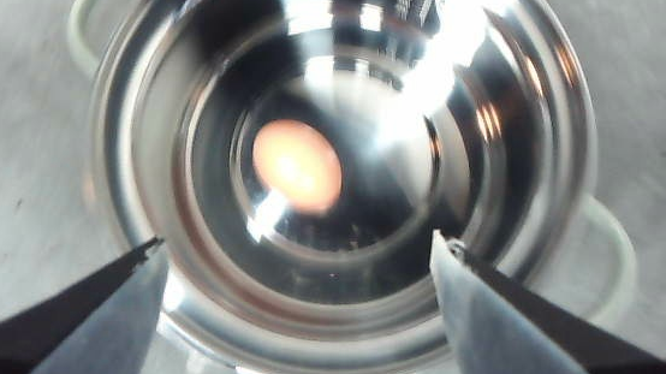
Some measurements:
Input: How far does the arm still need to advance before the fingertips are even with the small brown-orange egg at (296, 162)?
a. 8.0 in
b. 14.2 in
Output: a
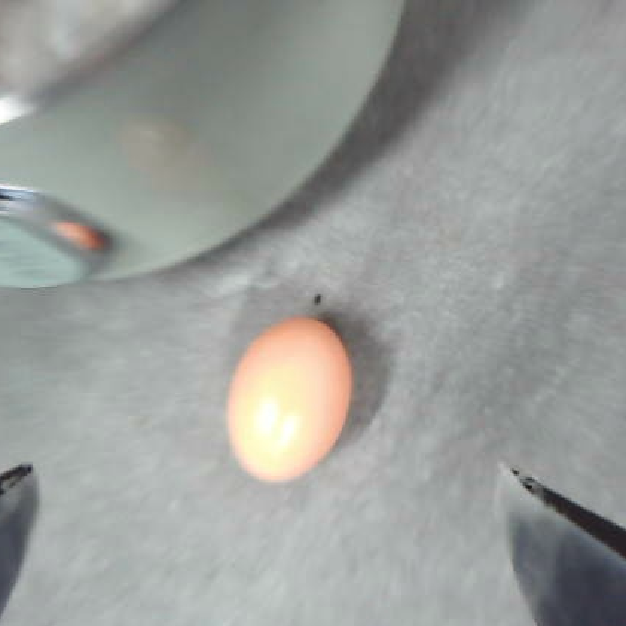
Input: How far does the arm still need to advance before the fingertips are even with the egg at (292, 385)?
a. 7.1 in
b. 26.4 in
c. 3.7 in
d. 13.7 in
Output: c
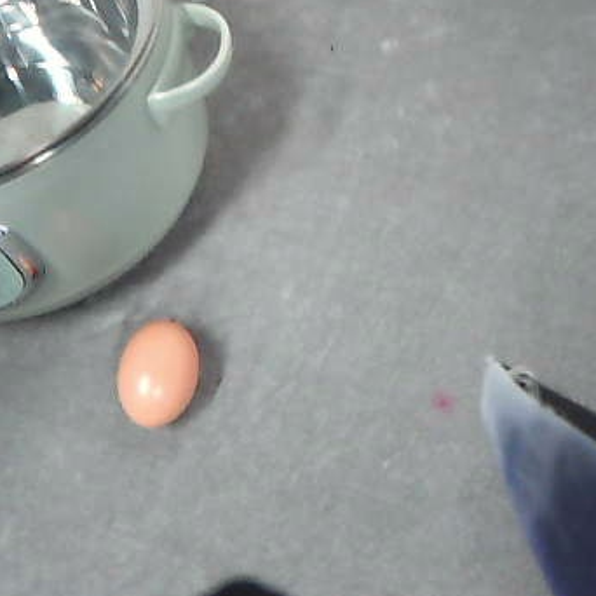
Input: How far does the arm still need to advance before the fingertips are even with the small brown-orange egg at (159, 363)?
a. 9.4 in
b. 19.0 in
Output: a
